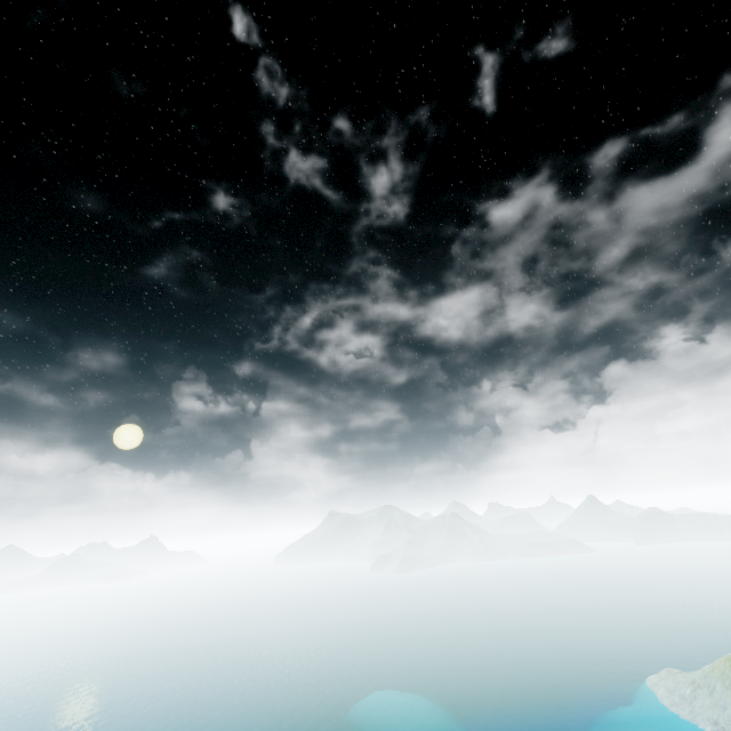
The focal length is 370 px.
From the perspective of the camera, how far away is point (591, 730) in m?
65.2

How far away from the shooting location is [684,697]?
2483 inches

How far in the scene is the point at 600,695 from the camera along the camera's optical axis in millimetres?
79188

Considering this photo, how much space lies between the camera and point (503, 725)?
74.7 meters

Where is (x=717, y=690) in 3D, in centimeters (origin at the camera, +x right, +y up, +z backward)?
(5724, -5279, -5938)

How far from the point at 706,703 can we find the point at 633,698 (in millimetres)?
18839

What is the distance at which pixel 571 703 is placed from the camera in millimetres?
79812

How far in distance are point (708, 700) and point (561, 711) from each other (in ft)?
98.5

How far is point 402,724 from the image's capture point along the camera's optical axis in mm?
70500

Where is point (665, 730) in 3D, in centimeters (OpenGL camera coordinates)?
(4853, -5906, -5916)

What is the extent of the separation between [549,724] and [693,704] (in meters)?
25.7

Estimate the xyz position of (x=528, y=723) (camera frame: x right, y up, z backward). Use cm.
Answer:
(3309, -7280, -7431)

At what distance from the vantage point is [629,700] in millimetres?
74750

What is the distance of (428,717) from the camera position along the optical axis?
71.7 metres

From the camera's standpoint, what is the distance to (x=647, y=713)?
63.9m
